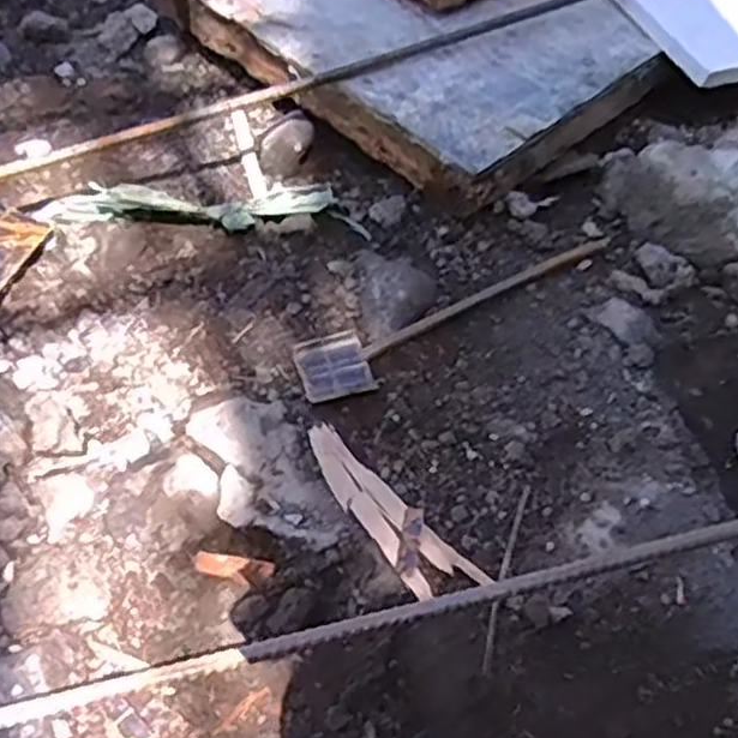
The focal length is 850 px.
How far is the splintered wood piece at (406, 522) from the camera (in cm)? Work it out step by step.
Opposite edges: (314, 426), (479, 584)
Real size across the line of sight ≈ 16.6 cm
Size in the image = √((479 − 314)² + (584 − 426)²) = 228 px
Depth = focal length × real size / size in the image = 850 × 16.6 / 228 = 61.9 cm
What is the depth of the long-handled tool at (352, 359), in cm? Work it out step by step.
Opposite edges: (293, 361), (606, 247)
Real size across the line of sight ≈ 28.6 cm
Size in the image = √((606 − 293)² + (361 − 247)²) = 333 px
Depth = focal length × real size / size in the image = 850 × 28.6 / 333 = 73.0 cm
